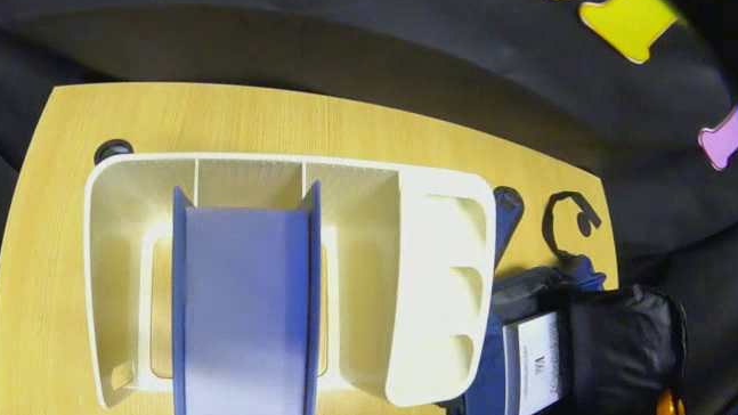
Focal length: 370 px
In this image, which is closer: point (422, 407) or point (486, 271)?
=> point (486, 271)
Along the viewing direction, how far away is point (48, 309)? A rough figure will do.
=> 27 cm
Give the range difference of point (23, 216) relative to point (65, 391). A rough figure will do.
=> 5 cm
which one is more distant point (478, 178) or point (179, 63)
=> point (179, 63)
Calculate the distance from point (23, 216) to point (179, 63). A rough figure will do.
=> 31 cm
